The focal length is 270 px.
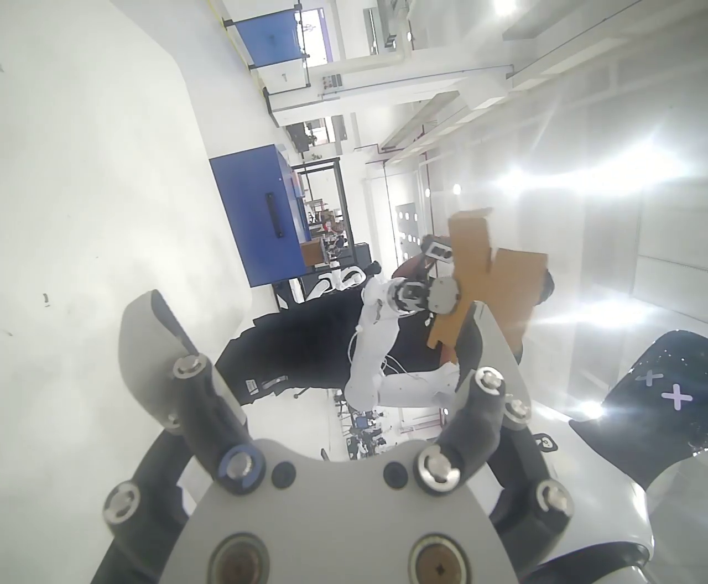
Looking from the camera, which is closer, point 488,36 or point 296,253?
point 296,253

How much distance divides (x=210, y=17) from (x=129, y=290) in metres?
4.78

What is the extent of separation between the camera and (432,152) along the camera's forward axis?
7443 millimetres

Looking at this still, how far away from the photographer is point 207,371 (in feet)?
0.25

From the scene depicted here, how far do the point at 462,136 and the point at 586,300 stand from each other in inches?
184.75

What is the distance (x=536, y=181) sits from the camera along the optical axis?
4.94 m

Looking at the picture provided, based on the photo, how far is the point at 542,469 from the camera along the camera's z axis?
6.9cm

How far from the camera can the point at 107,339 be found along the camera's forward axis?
0.876 feet

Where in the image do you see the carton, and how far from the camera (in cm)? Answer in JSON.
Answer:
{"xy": [510, 281], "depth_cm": 34.1}

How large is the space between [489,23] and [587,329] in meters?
5.68

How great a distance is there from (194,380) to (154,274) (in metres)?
0.38

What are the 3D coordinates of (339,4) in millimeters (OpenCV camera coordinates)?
(-84, -6083, 5177)

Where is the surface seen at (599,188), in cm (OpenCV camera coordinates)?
(412.3, -166.4, 397.5)

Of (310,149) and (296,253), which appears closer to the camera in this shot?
(296,253)

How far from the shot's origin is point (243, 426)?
0.07m

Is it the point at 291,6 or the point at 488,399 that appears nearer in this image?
the point at 488,399

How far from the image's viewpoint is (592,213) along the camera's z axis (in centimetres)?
415.1

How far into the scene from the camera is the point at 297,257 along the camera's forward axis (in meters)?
0.88
